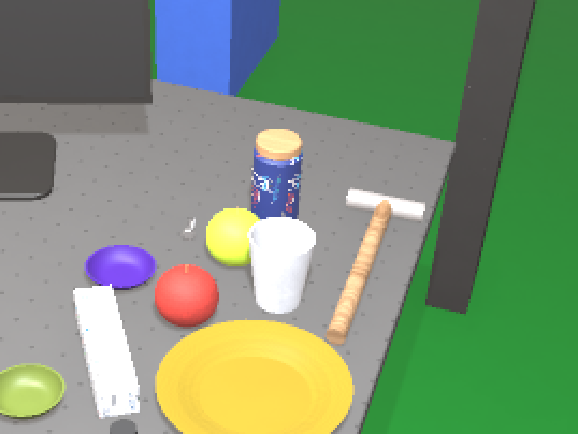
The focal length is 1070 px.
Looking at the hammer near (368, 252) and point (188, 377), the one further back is the hammer near (368, 252).
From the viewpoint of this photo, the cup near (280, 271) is 1.30 m away.
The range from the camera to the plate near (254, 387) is 1.22 m.
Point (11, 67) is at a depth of 1.49 m.
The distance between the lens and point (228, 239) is 1.37 m.
